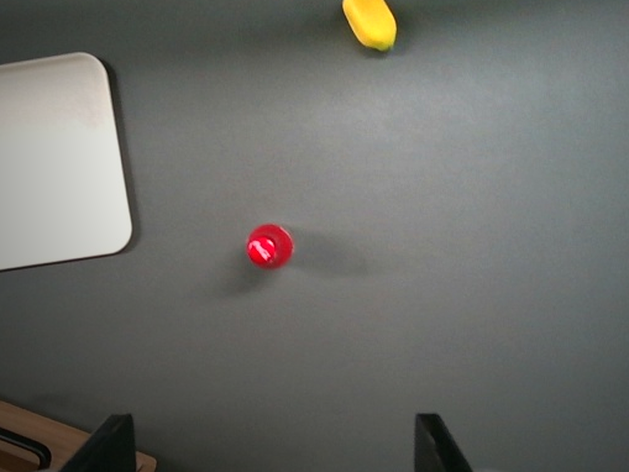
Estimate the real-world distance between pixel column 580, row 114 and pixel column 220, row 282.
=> It's about 51.7 centimeters.
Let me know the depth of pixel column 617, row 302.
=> Around 62.9 centimeters.
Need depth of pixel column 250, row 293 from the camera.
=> 64.2 centimeters.
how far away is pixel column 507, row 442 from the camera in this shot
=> I'd say 63.2 centimeters.
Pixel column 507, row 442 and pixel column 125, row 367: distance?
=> I'd say 53.1 centimeters.
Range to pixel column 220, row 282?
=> I'd estimate 64.1 centimeters.
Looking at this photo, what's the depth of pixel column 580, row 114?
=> The camera is 62.5 centimeters from pixel column 580, row 114.
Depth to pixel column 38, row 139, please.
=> 63.2 centimeters, roughly.
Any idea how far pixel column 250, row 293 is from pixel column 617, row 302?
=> They're about 48.5 centimeters apart.
